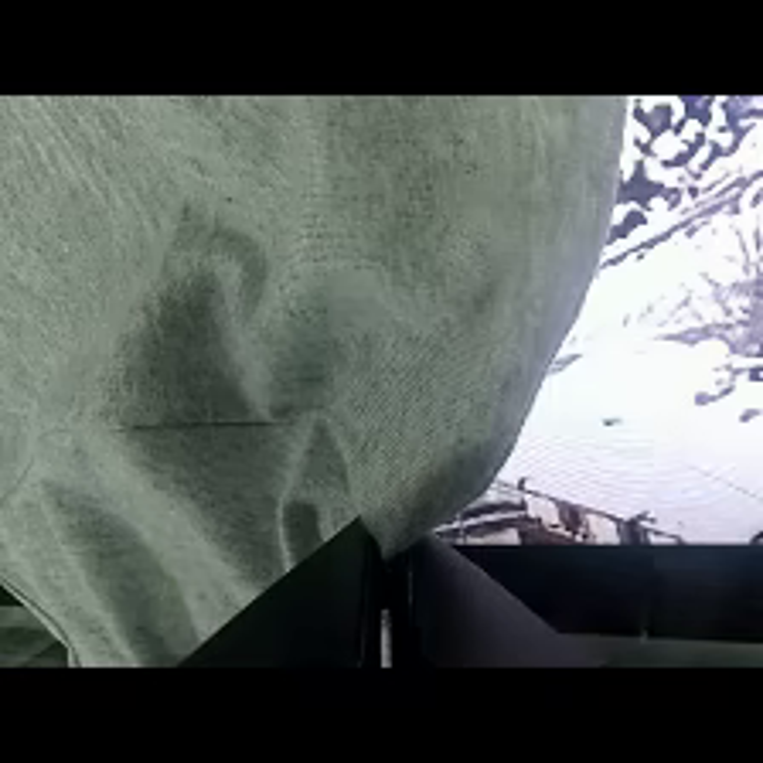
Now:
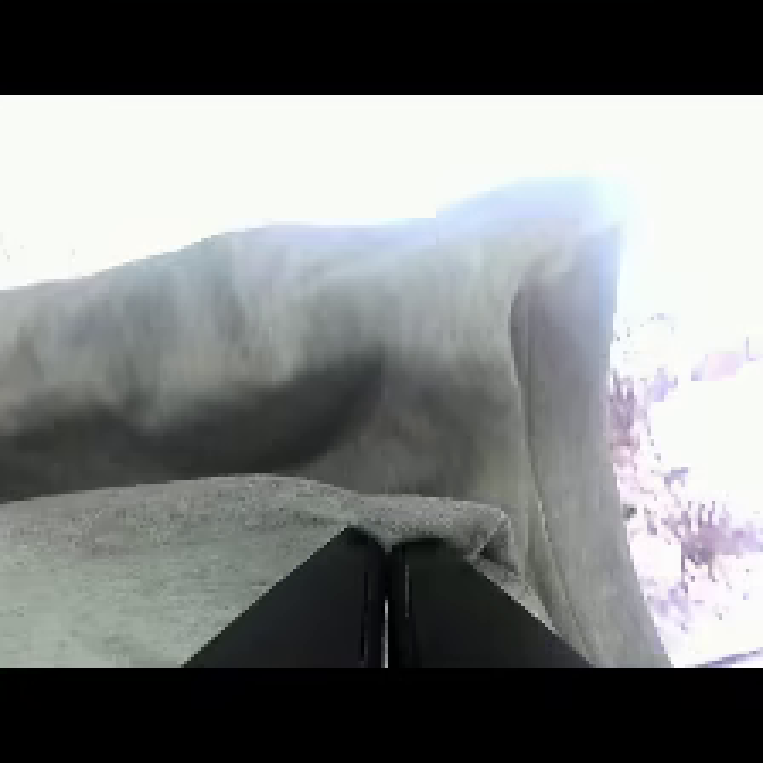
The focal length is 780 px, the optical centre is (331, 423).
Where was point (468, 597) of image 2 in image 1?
on the gripper
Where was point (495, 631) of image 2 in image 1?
on the gripper
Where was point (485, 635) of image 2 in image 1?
on the gripper
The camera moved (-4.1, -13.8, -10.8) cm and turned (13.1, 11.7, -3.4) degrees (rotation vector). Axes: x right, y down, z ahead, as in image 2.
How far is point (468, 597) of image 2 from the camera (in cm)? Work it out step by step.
Same point in image 1: it moves with the camera, so can't triangulate
Estimated depth ≈ 12.1 cm
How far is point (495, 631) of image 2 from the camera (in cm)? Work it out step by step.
Same point in image 1: it moves with the camera, so can't triangulate
Estimated depth ≈ 10.9 cm
